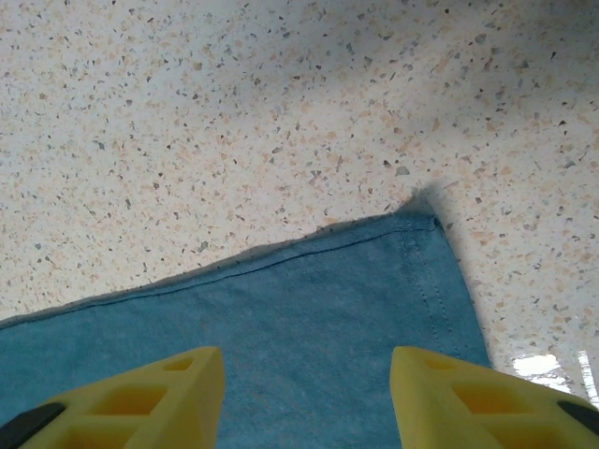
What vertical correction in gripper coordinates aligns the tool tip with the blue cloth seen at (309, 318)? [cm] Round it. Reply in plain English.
For the arm to point straight at the blue cloth seen at (309, 318), its up/down shift in the gripper's frame is 4 cm down.

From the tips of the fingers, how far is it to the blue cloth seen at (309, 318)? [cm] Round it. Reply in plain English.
The straight-line distance between the gripper tips and the blue cloth seen at (309, 318) is 8 cm.

